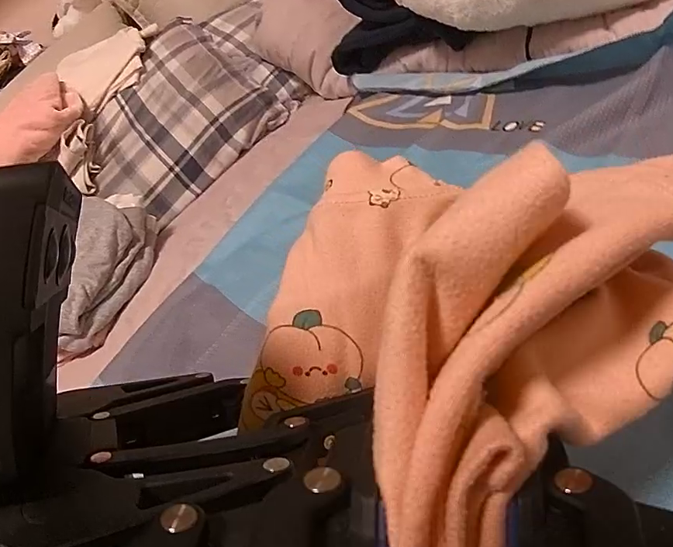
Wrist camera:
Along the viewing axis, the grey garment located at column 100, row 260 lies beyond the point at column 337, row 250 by 43.4 centimeters.
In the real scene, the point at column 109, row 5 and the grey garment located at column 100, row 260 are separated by 86.6 centimeters, point to point.
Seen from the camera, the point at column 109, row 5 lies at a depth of 103.6 centimeters.
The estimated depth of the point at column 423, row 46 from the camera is 60.8 centimeters.
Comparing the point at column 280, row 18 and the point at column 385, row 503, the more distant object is the point at column 280, row 18.
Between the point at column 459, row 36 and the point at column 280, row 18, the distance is 43.3 centimeters.
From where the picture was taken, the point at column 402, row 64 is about 64.4 centimeters away.
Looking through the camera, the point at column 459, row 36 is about 55.0 centimeters away.
